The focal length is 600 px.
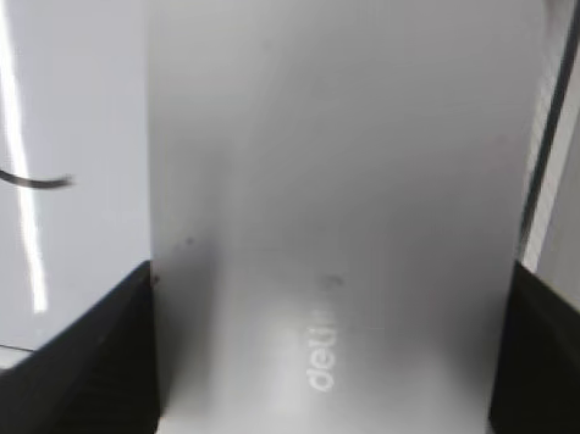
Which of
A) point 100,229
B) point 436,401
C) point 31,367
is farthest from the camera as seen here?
point 100,229

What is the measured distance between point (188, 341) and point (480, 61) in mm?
70

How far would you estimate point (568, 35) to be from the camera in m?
0.16

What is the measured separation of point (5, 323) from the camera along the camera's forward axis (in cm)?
24.5

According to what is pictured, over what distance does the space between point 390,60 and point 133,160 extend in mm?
129

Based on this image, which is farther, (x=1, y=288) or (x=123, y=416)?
(x=1, y=288)

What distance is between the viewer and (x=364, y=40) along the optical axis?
0.298 ft

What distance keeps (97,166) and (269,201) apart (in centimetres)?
12.3

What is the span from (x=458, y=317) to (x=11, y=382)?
69mm

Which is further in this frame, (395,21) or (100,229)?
(100,229)

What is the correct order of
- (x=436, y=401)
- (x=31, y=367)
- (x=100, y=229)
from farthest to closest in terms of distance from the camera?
(x=100, y=229) > (x=436, y=401) > (x=31, y=367)

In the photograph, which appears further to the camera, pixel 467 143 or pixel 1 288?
pixel 1 288

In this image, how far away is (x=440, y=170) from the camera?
0.315 ft

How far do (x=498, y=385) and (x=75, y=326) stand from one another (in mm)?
71

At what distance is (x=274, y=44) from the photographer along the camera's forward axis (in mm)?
92

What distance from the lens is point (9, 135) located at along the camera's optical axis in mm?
206

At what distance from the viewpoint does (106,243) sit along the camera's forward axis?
0.22 metres

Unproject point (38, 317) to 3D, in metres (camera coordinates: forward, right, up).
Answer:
(0.241, -0.095, -0.038)

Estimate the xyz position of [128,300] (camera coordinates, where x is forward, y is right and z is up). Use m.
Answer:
(0.100, -0.026, -0.013)

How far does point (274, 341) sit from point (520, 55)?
0.06m

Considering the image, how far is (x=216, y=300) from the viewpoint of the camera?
10.7 centimetres

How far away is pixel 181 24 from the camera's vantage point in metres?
0.10

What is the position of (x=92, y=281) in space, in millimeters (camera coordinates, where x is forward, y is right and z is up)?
(228, -72, -23)
